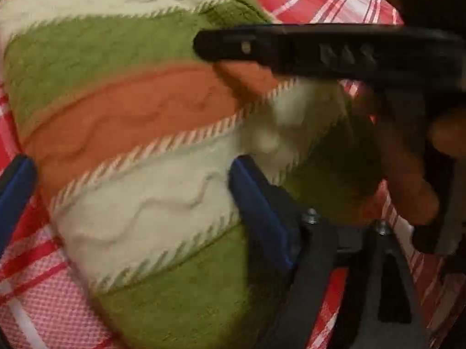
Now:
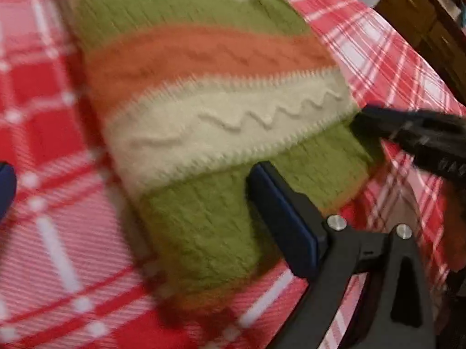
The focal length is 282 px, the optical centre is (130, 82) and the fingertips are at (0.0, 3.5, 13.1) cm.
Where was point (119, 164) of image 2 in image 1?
[70, 258]
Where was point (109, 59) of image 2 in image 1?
[42, 137]
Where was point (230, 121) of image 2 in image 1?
[186, 195]
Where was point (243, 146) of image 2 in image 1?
[206, 223]
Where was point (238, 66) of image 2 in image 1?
[192, 115]
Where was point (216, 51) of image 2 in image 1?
[162, 102]
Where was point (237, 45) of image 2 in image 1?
[189, 84]
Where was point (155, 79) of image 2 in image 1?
[89, 161]
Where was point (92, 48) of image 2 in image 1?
[25, 120]
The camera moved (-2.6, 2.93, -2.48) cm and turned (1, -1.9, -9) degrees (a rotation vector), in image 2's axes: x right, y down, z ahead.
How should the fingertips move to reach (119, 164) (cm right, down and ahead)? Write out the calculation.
Match in image 1: (70, 258)
Lens distortion: too large to triangulate
Depth ~ 12.5 cm
Right of the camera ~ -0.5 cm
Down from the camera ~ 3.8 cm
From the fingertips = (right, down, depth) - fingertips = (-0.5, 3.8, 12.5) - (0.0, 3.5, 13.1) = (-0.5, 0.3, -0.6) cm
Between the fingers? yes
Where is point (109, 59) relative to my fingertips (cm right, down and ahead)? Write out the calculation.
Match in image 1: (42, 137)
Lens distortion: small
With the camera's turn undone = (42, 137) rotated by (-1, 1.9, 9) degrees = (44, 128)
Disparity in y = 128 - 59 = 69 px
Pixels from centre = 128 - 82 = 46 px
Depth = (focal length * move down - pixels from centre * move ahead) / disparity = (282 * 2.93 - 46 * (-2.48)) / 69 = (826.26 - (-114.08)) / 69 = 940.34 / 69 = 13.6 cm
Right of the camera = (x - centre x) * depth / focal length = (109 - 130) * 13.6 / 282 = -1.0 cm
Down from the camera = (y - centre y) * depth / focal length = (59 - 82) * 13.6 / 282 = -1.1 cm
From the fingertips = (right, down, depth) - fingertips = (-1.0, -1.1, 13.6) - (0.0, 3.5, 13.1) = (-1.0, -4.6, 0.5) cm
Between the fingers? no
